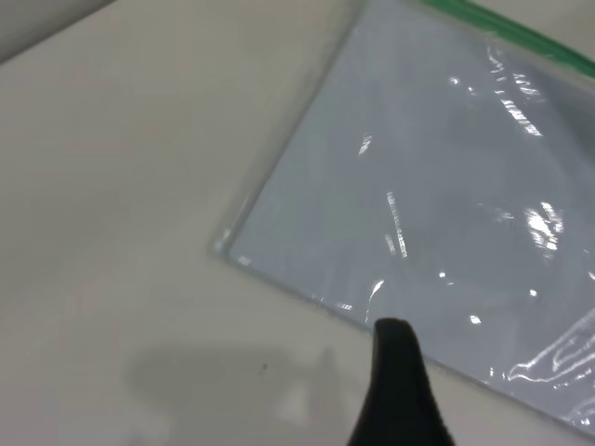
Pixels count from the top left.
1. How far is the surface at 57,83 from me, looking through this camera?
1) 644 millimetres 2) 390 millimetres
2
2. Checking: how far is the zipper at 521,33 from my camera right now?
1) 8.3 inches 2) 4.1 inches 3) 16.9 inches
3
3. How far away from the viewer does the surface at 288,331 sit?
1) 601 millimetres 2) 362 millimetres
2
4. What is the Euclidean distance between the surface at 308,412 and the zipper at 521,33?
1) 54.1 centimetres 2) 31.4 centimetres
2
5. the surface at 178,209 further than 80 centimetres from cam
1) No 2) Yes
1
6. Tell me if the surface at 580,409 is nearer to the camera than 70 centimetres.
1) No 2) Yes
2
